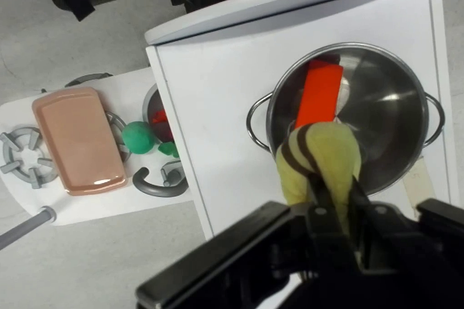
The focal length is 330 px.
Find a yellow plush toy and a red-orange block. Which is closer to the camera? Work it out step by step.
Yellow plush toy: pixel (334, 144), depth ≈ 17.0 cm
Red-orange block: pixel (321, 92), depth ≈ 26.9 cm
Comparison: 17.0 < 26.9
Answer: yellow plush toy
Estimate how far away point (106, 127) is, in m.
0.711
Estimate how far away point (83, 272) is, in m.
1.451
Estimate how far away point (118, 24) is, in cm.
108.9
